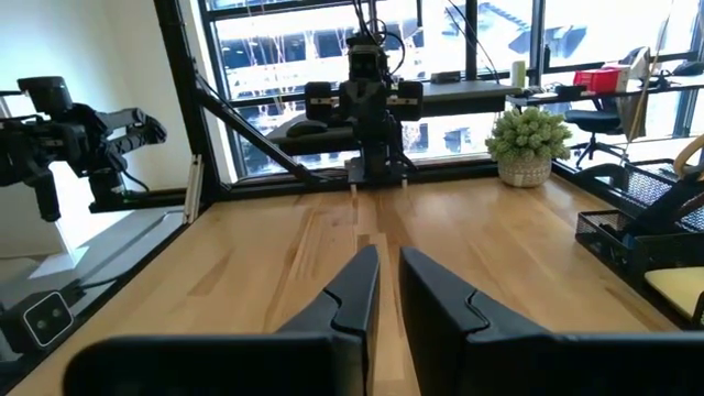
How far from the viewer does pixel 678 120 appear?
3.410 meters

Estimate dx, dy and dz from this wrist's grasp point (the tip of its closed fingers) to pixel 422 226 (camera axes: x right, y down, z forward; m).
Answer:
(0.090, 0.025, 0.456)

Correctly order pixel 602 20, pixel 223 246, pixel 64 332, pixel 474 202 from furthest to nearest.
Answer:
pixel 602 20 → pixel 474 202 → pixel 223 246 → pixel 64 332

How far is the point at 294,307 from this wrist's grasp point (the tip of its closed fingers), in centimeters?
32.2

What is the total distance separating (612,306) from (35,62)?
309.3 centimetres

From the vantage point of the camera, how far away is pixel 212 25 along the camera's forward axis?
3287 millimetres

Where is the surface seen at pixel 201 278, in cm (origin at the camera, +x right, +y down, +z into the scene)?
(-21.2, 10.8, 47.9)

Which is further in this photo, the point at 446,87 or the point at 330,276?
the point at 446,87

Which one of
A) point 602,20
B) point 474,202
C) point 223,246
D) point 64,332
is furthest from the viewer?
point 602,20

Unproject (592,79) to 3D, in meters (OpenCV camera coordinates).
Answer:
(1.462, -0.747, 2.224)

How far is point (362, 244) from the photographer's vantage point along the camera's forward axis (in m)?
0.525

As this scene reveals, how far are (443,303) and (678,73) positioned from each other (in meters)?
3.432

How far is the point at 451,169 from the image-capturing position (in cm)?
76.7

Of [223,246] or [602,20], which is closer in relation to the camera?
[223,246]

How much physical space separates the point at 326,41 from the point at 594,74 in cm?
215.0

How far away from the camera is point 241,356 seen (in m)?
0.034

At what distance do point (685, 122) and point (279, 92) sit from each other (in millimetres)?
3921

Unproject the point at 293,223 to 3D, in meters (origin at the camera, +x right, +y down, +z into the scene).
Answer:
(-0.116, 0.044, 0.626)

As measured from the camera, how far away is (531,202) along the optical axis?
23.73 inches

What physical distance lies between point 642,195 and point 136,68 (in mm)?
3568

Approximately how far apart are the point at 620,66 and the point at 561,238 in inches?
94.76

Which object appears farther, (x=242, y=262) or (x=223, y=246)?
(x=223, y=246)

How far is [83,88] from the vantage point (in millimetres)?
2530

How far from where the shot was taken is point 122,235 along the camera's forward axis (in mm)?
657

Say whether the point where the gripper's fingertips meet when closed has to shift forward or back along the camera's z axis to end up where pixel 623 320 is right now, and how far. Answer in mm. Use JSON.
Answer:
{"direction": "forward", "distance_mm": 222}

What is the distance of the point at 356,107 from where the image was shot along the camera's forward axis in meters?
0.565

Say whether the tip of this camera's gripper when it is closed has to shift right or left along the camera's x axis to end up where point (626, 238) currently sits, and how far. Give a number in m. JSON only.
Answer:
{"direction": "right", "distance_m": 0.291}
